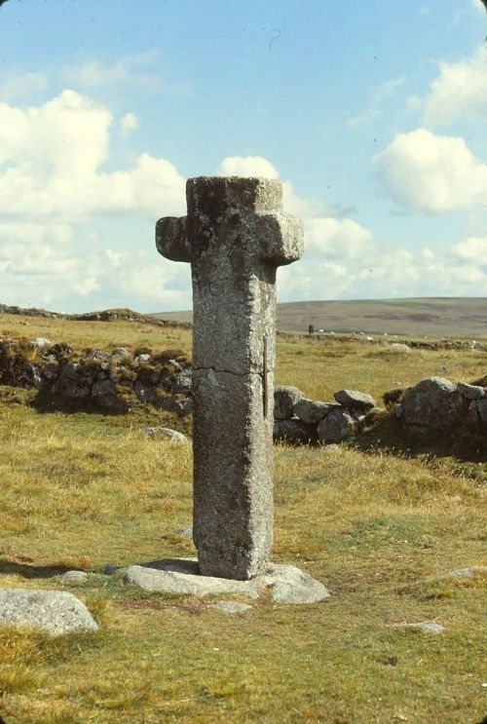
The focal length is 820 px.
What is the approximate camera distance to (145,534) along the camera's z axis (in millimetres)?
14297

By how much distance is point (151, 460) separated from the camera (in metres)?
19.8

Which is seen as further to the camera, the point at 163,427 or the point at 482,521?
the point at 163,427

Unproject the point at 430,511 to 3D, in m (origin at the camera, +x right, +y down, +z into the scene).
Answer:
(3.66, 2.92, 16.11)

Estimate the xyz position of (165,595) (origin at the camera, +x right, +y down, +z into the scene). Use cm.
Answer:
(-99, 295, 1036)

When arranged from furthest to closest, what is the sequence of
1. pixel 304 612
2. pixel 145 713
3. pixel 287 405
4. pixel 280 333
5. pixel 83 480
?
pixel 280 333 > pixel 287 405 > pixel 83 480 > pixel 304 612 > pixel 145 713

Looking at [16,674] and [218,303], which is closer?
[16,674]

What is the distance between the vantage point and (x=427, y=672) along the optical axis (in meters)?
7.81

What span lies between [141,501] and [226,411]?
5.99m

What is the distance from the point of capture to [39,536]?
13898 mm

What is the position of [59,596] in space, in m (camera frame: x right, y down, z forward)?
(-2.00, 2.55, 8.92)

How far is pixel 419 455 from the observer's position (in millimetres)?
20969

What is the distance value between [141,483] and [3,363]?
13.4m

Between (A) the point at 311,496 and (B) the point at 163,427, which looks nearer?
(A) the point at 311,496

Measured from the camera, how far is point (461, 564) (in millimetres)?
12453

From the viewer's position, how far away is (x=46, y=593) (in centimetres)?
895

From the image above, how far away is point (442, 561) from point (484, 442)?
8.80 metres

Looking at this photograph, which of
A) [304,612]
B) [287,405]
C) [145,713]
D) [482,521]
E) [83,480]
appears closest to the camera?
[145,713]

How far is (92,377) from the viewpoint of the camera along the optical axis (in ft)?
91.7

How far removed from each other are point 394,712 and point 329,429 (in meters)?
16.6

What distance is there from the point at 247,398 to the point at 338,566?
11.3ft

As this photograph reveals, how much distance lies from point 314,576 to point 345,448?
10.4 meters

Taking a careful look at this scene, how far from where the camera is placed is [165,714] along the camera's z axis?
264 inches
